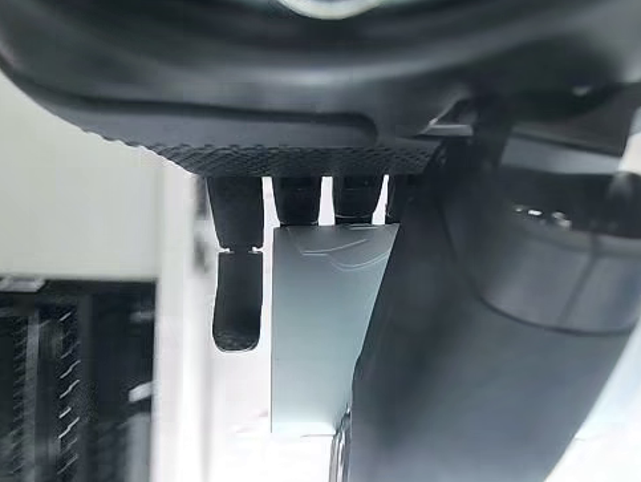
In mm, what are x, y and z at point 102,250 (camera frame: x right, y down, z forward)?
(-333, 15, 619)

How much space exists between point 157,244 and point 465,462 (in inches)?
24.29

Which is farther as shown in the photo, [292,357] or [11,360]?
[11,360]

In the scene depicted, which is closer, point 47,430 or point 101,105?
point 101,105

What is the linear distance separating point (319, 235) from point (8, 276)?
64.6cm

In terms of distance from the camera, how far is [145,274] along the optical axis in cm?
62.4

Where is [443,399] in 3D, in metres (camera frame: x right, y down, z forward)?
(0.021, 0.027, 0.067)

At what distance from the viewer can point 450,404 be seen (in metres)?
0.066

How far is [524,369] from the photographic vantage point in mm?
59

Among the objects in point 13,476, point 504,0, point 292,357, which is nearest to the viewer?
point 504,0

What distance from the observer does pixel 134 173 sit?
2.095 feet

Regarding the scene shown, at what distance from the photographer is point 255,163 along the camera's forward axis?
0.119m

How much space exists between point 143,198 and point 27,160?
172 mm

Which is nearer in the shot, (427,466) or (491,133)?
(491,133)

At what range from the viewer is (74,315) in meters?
0.596

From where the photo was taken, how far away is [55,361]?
1.920 feet

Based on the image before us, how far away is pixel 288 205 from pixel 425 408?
94mm

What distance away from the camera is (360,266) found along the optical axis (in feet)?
0.400

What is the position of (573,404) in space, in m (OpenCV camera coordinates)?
(0.039, 0.025, 0.061)

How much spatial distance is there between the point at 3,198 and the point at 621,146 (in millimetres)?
745

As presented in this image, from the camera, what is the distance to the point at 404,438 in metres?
0.075

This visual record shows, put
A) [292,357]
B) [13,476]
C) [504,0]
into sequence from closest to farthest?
[504,0] → [292,357] → [13,476]

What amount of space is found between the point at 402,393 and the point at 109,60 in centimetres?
6.8
